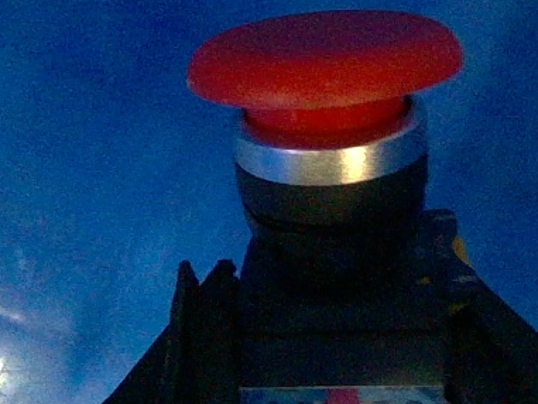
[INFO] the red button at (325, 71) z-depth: 6.9 cm.
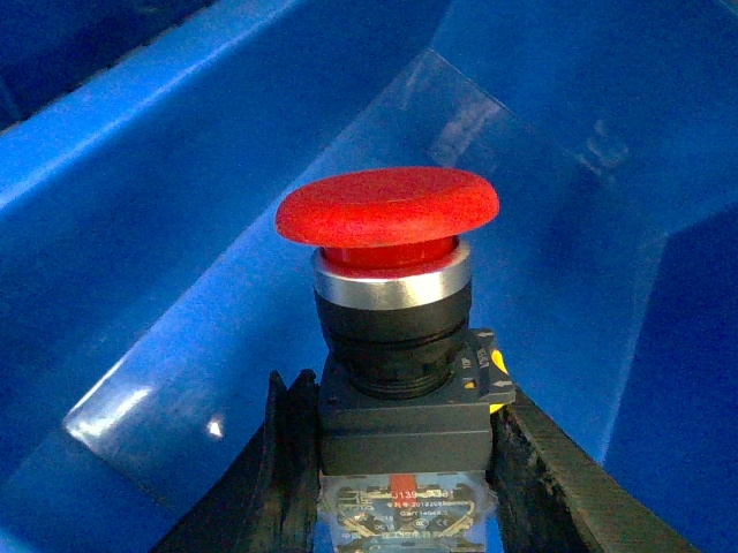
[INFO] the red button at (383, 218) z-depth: 6.6 cm.
